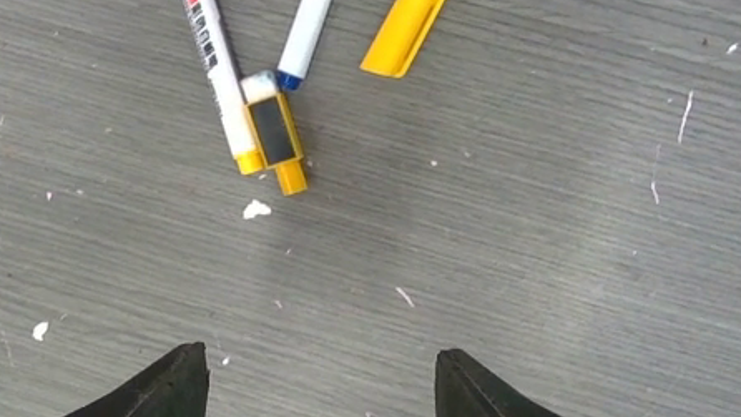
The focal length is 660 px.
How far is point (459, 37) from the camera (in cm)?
22.2
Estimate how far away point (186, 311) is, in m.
0.261
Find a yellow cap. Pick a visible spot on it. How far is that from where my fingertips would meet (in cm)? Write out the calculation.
Where the fingertips would meet: at (318, 360), depth ≈ 14.9 cm
Yellow cap: at (412, 15), depth ≈ 21.4 cm
Ahead = object depth - fingertip depth = 21.4 - 14.9 = 6.5 cm
Right of the fingertips ≈ 3.0 cm
Down from the fingertips ≈ -10.5 cm
Total distance = sqrt(ahead^2 + right^2 + down^2) = sqrt(6.5^2 + 3.0^2 + (-10.5)^2) = 12.7 cm
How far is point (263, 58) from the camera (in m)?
0.232
